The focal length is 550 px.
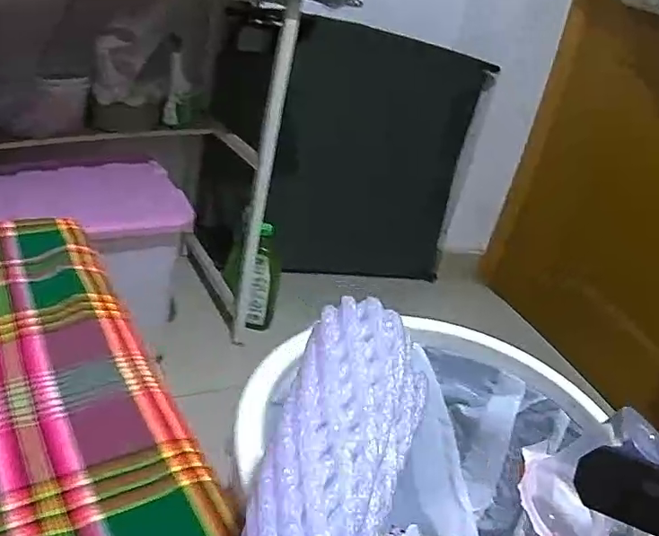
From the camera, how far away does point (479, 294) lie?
1.651 metres

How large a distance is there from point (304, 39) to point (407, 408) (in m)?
1.197

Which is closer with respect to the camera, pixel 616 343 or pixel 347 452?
pixel 347 452

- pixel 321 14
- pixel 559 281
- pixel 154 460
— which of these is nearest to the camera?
pixel 154 460

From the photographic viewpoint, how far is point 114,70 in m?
0.987

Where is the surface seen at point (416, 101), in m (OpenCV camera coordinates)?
(0.219, -0.430, 1.357)

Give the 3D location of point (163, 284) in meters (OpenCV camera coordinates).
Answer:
(-0.285, 0.021, 0.932)

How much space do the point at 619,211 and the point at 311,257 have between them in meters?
0.821

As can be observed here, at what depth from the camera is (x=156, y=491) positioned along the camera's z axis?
0.673 feet

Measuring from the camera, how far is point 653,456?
142 millimetres

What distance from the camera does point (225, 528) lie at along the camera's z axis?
0.197 m

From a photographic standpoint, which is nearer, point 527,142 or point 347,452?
point 347,452

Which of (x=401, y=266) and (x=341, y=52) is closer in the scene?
(x=341, y=52)

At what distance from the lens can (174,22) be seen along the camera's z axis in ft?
3.657

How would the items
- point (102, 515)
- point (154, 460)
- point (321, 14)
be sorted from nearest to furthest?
point (102, 515) → point (154, 460) → point (321, 14)

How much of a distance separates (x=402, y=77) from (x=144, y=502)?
4.201 ft

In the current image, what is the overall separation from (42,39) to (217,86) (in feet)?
1.359

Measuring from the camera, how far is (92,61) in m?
1.091

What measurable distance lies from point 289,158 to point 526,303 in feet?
2.620

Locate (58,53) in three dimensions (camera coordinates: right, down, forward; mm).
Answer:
(-570, -515, 1065)

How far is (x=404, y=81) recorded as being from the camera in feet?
4.327

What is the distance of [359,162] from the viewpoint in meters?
1.382

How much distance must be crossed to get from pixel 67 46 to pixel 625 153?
4.350ft
